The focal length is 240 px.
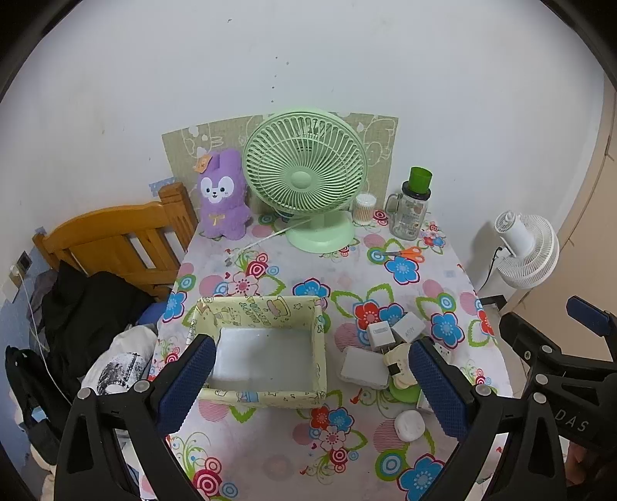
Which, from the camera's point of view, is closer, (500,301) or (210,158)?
(210,158)

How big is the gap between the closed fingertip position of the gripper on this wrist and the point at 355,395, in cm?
27.8

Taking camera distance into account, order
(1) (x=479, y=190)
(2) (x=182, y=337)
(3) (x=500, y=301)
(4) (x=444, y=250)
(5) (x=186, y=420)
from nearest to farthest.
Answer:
(5) (x=186, y=420) < (2) (x=182, y=337) < (4) (x=444, y=250) < (1) (x=479, y=190) < (3) (x=500, y=301)

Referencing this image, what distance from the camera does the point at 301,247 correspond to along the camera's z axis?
0.561m

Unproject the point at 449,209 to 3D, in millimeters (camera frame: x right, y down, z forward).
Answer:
(468, -201, 688)

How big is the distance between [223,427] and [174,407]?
1.047 ft

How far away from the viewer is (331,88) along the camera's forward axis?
417 millimetres

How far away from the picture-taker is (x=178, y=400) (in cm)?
7.2

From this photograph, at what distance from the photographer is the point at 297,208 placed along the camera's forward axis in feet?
1.423

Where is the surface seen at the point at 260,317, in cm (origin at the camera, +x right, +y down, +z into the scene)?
(-8.2, 8.0, 37.9)

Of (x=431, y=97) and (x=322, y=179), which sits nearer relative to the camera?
(x=322, y=179)

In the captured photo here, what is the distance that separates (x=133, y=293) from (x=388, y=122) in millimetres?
1071

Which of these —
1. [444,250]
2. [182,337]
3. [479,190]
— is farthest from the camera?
[479,190]

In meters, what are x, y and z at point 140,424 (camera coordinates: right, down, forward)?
(-0.053, 0.048, 0.047)

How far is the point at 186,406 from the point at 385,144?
2.091ft

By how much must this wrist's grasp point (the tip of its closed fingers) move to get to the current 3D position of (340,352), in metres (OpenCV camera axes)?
(0.052, 0.109, 0.261)

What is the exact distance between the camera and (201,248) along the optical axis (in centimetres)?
57.4

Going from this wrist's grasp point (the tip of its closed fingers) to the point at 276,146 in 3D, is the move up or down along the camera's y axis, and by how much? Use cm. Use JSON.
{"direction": "up", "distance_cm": 22.5}

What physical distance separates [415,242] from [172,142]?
68.8 cm

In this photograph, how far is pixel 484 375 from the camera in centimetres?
33.1

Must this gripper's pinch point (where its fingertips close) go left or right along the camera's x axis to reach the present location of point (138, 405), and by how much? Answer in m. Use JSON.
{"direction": "left", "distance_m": 0.058}

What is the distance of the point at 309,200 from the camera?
1.335 ft

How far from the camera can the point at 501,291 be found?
1123mm

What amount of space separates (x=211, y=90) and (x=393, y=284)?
1.988ft

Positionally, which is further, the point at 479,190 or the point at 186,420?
the point at 479,190

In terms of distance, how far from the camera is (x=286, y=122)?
311mm

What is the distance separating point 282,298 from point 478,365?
397mm
